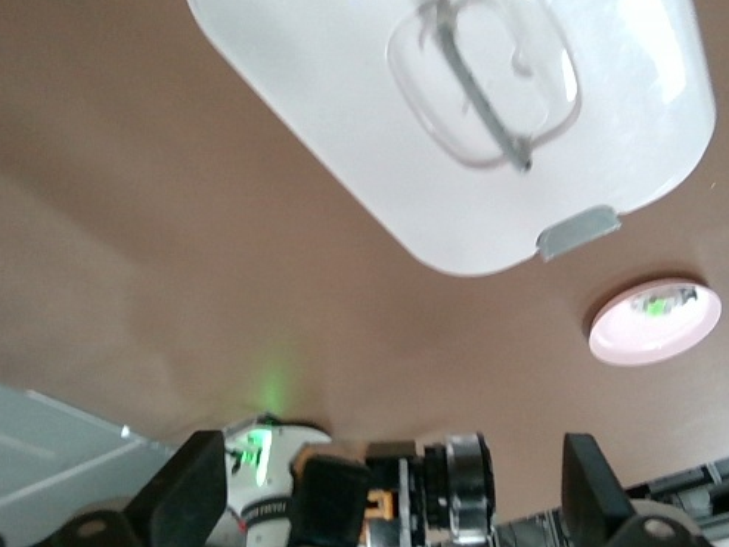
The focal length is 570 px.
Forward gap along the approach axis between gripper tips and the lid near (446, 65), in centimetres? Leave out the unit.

18

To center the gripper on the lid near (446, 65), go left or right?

right

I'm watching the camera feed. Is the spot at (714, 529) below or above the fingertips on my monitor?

below

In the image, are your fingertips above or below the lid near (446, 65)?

below

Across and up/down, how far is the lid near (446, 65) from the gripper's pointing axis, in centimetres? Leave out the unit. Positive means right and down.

(2, -15)

